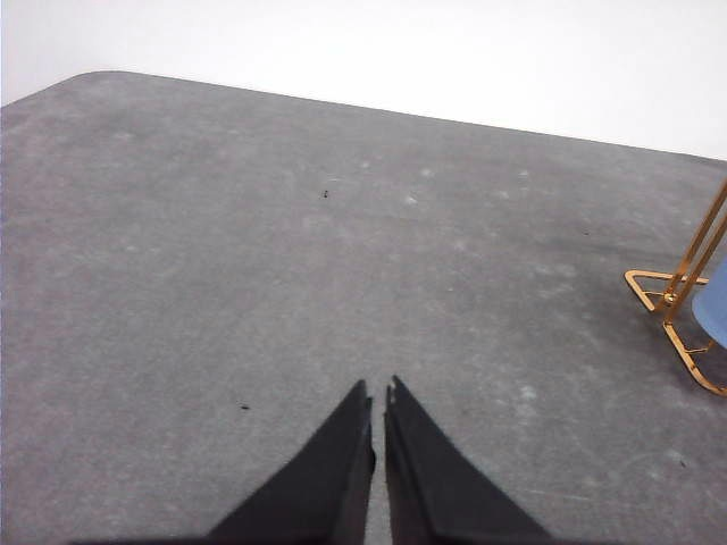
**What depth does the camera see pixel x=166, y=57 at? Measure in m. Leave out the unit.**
0.678

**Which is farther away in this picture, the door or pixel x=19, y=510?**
not in frame

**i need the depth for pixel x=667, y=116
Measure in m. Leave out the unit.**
0.685

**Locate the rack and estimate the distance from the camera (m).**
x=671, y=301, 0.362 m

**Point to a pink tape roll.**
not in this picture

